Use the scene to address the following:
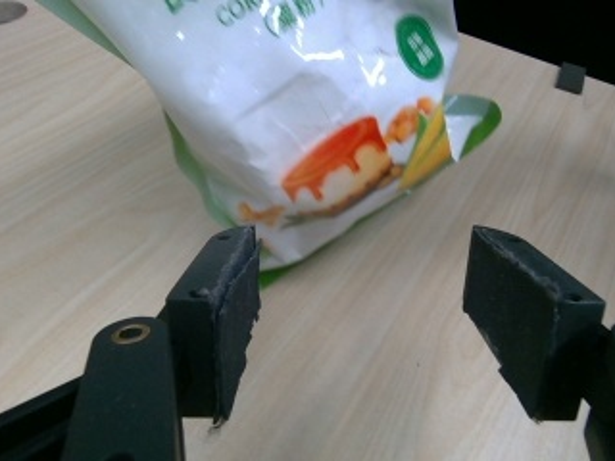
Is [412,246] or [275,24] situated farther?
[412,246]

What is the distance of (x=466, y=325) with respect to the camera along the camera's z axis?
18.9 centimetres

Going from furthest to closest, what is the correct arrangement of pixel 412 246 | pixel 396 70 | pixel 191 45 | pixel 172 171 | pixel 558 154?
pixel 558 154 → pixel 172 171 → pixel 412 246 → pixel 396 70 → pixel 191 45

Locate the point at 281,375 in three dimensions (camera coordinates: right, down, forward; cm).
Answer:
(-1.0, 6.0, 17.1)

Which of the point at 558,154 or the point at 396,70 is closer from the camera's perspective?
the point at 396,70

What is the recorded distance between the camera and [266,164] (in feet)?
0.494

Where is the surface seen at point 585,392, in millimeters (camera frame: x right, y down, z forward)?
(49, 29, 71)

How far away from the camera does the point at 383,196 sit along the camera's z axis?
0.176m

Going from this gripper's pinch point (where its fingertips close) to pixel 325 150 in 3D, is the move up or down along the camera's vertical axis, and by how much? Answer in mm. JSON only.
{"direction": "up", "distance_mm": 36}

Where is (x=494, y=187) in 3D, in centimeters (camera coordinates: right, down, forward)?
(11.5, -2.6, 24.9)

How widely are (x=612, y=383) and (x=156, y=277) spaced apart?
0.180m

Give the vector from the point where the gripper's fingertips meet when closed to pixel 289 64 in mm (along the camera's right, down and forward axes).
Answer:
(-22, -63, 30)

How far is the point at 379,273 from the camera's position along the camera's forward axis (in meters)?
0.205

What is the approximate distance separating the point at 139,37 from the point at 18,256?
13.2cm

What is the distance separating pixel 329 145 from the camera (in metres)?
0.156

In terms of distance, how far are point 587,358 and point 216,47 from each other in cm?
13.3

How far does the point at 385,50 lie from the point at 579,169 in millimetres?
186

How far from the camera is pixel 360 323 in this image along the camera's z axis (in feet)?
0.614

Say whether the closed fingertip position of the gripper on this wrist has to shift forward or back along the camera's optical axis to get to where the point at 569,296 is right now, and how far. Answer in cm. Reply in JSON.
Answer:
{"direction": "back", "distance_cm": 4.3}

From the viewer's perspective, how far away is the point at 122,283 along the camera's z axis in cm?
19.6

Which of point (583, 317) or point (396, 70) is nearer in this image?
point (583, 317)

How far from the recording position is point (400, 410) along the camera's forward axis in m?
0.164

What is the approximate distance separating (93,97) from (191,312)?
272mm

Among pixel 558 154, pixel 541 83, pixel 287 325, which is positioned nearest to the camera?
pixel 287 325

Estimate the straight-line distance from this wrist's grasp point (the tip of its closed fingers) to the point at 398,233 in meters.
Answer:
0.116

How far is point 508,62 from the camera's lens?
1.148 feet

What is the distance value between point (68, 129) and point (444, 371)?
257 mm
